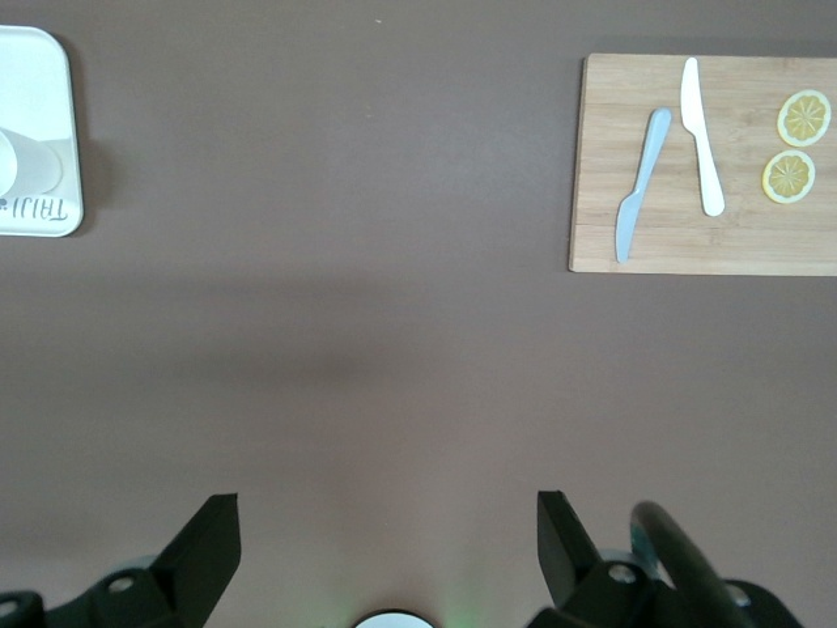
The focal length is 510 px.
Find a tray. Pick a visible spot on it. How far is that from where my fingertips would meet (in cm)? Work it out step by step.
Where the fingertips would meet: pixel (388, 500), depth ≈ 16.4 cm
Tray: pixel (54, 93), depth ≈ 55.3 cm
Forward = object depth − fingertip depth = 55.3 − 16.4 = 38.9 cm
Right of the fingertips ≈ -39.4 cm
Down from the fingertips ≈ -30.5 cm
Total distance = √(forward² + right² + down²) = √(38.9² + (-39.4)² + (-30.5)²) = 63.2 cm
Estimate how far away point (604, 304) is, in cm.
61.6
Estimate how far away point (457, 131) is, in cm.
57.4
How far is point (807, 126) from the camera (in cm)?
57.0
